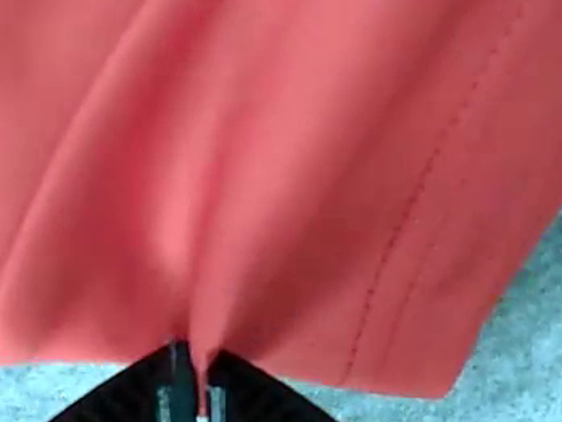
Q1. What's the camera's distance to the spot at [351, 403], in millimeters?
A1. around 149 mm

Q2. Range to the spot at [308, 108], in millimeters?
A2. around 110 mm

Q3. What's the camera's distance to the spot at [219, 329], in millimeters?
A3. around 128 mm

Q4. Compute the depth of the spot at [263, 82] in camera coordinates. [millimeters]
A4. around 109 mm

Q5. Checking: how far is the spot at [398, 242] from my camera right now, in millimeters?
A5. around 125 mm

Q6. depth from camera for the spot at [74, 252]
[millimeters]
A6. around 117 mm

